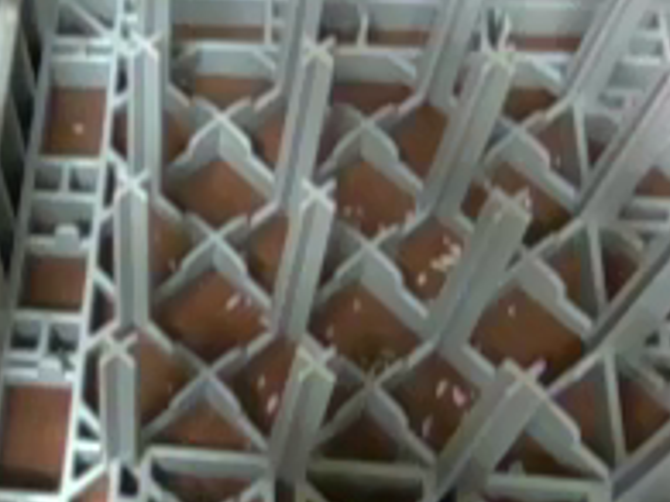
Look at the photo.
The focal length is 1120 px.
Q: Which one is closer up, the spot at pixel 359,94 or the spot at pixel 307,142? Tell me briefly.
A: Going with the spot at pixel 307,142.
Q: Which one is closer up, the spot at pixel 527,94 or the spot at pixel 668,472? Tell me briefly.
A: Going with the spot at pixel 668,472.
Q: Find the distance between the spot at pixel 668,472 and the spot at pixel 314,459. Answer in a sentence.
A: The distance is about 101 millimetres.
